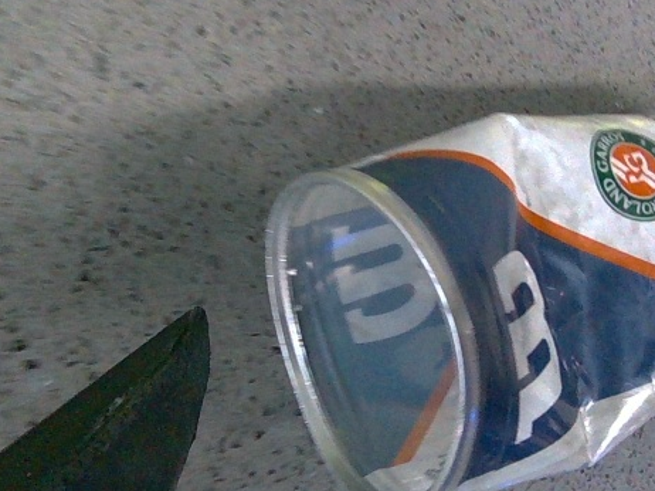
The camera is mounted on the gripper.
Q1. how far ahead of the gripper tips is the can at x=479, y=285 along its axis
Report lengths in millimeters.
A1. Estimated 10 millimeters.

